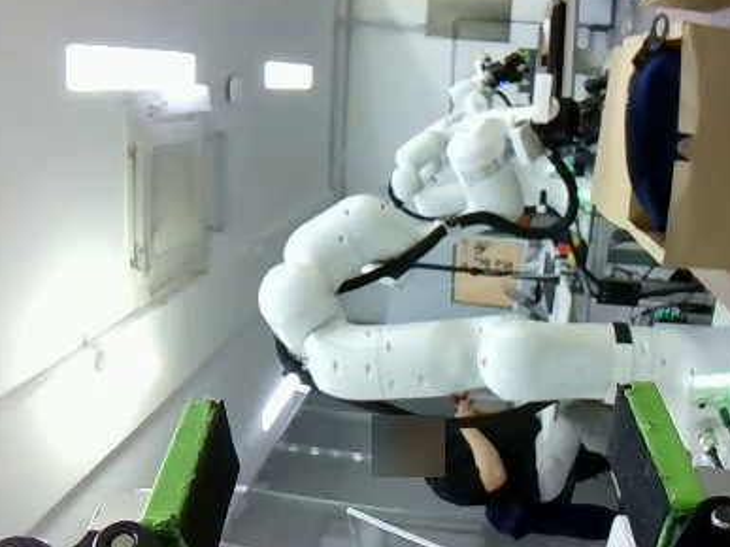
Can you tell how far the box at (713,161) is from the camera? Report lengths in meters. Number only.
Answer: 0.603
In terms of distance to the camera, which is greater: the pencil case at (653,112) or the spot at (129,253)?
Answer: spot at (129,253)
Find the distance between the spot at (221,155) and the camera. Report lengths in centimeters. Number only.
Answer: 364.1
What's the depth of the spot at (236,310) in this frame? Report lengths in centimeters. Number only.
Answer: 407.8
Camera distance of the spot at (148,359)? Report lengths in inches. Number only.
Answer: 122.2
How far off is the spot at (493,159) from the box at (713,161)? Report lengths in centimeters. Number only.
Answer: 53.8
